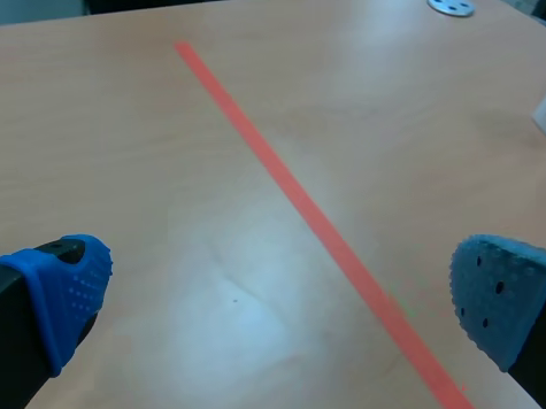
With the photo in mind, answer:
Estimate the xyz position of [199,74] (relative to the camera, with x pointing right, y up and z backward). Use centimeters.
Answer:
(-8.0, 14.1, -49.7)

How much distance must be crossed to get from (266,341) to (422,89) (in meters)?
0.370

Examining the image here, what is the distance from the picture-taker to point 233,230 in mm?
363

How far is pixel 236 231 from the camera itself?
36.3 centimetres

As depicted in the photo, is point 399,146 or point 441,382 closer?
point 441,382

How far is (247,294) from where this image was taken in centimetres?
32.6

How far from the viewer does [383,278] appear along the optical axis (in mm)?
354

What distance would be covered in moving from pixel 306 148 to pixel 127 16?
0.976 feet

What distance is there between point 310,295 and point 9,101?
339 millimetres

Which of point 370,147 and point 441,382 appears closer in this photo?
point 441,382

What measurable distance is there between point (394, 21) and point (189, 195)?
42.8 cm

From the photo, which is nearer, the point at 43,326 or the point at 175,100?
the point at 43,326

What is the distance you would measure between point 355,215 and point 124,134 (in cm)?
22.3

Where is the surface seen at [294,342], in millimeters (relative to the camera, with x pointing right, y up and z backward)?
(15, -96, -307)

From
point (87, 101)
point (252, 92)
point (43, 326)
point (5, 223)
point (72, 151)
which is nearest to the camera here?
point (43, 326)

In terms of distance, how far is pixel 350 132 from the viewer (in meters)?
0.467

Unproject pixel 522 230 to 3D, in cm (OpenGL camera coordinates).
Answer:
(22.1, -2.4, -41.2)

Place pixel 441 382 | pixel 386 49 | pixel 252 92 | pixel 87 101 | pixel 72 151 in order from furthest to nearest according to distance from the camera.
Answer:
pixel 386 49, pixel 252 92, pixel 87 101, pixel 72 151, pixel 441 382

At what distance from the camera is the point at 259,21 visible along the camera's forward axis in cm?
59.0

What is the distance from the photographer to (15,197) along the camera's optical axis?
0.351m

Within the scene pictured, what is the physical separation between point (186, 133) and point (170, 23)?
0.675ft

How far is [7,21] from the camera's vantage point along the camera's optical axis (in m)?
0.846

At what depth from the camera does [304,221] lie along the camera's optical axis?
0.381m
